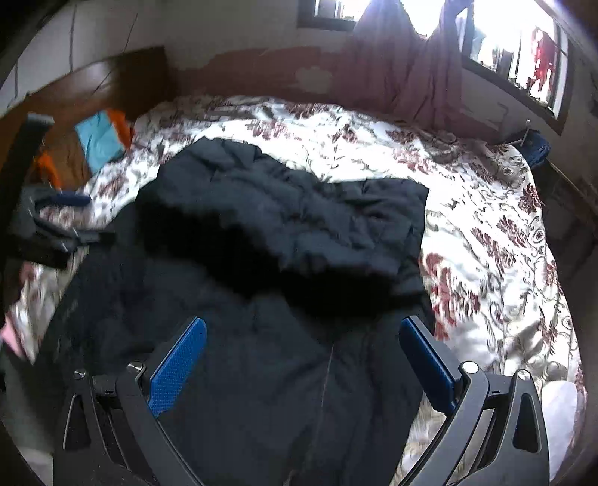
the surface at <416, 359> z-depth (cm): 8.9
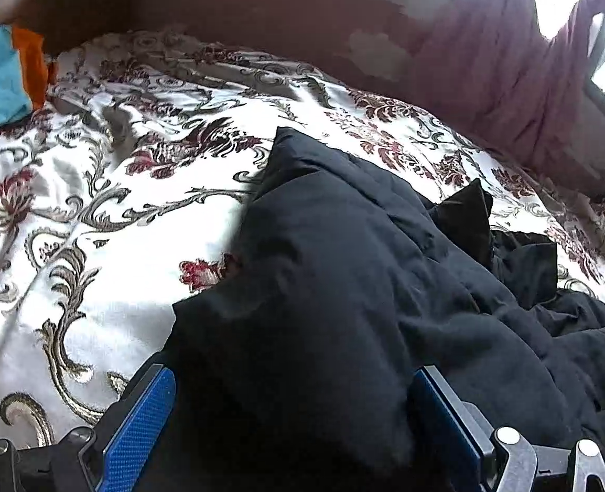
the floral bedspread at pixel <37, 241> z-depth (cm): 24.2
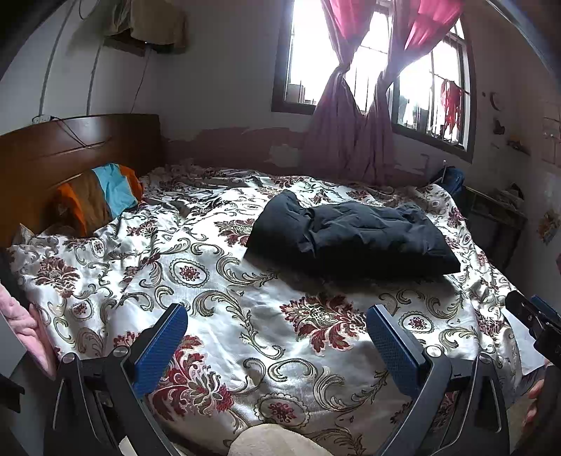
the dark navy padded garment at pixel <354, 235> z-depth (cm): 42.3
